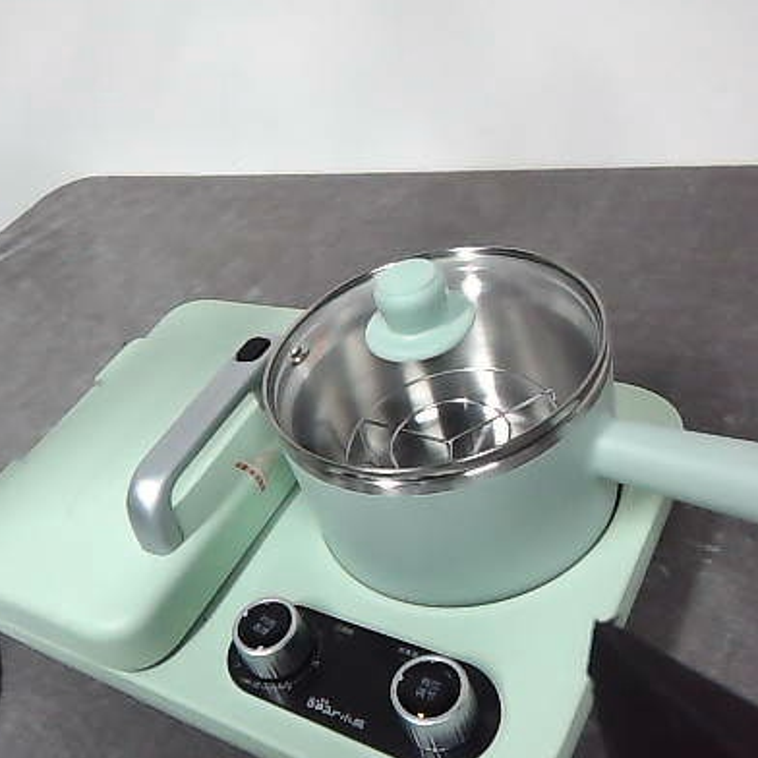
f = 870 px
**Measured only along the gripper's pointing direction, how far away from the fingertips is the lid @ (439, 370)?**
about 0.280 m

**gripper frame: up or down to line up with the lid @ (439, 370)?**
down

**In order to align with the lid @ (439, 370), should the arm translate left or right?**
right

